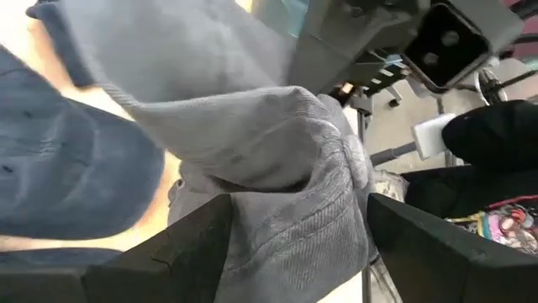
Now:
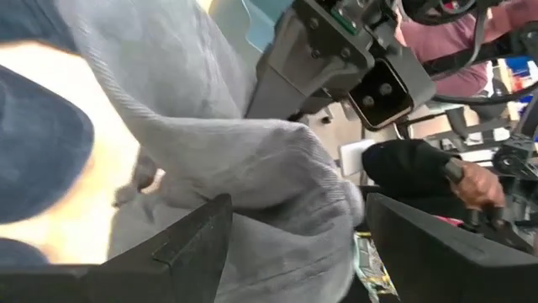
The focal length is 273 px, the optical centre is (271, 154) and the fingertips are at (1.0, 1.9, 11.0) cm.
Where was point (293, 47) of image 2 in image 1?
[330, 8]
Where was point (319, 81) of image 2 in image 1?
[363, 39]
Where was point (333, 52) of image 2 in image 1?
[376, 4]
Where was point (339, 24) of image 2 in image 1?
out of view
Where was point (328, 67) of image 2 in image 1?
[372, 22]
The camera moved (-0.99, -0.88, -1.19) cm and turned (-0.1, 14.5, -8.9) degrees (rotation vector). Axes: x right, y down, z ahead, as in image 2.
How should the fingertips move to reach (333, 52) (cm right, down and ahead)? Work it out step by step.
Same point in image 1: (376, 4)
Lens distortion: small
Without the rotation = (376, 4) rotated by (0.1, -14.5, 8.9) degrees = (323, 26)
Disparity in y = 26 - 52 = -26 px
Pixels from centre = 26 - 154 = -128 px
Depth = (focal length * move down - pixels from centre * move ahead) / disparity = (273 * (-0.88) - (-128) * (-1.19)) / (-26) = (-240.24 - 152.32) / (-26) = -392.56 / (-26) = 15.1 cm
Right of the camera = (x - centre x) * depth / focal length = (333 - 271) * 15.1 / 273 = 3.4 cm
Down from the camera = (y - centre y) * depth / focal length = (52 - 154) * 15.1 / 273 = -5.6 cm
Offset = (right, down, depth) - fingertips = (3.4, -5.6, 15.1) - (1.0, 1.9, 11.0) = (2.4, -7.5, 4.1) cm
Would closing now pinch that exact spot? no
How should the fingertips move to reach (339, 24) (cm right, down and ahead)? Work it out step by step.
Same point in image 1: out of view, so can't triangulate
Depth ~ 15.1 cm
Right of the camera = (x - centre x) * depth / focal length = (339 - 271) * 15.1 / 273 = 3.8 cm
Down from the camera = (y - centre y) * depth / focal length = (24 - 154) * 15.1 / 273 = -7.2 cm
Offset = (right, down, depth) - fingertips = (3.8, -7.2, 15.1) - (1.0, 1.9, 11.0) = (2.8, -9.1, 4.1) cm
Would closing now pinch that exact spot? no
